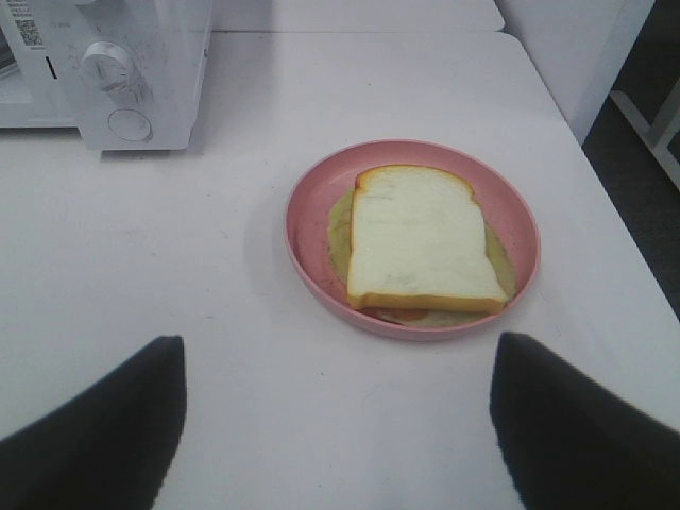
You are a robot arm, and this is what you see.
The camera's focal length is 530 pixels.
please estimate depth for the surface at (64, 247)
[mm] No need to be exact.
446

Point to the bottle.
Not in the image

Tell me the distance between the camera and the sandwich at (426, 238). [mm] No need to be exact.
399

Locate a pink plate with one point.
(308, 230)

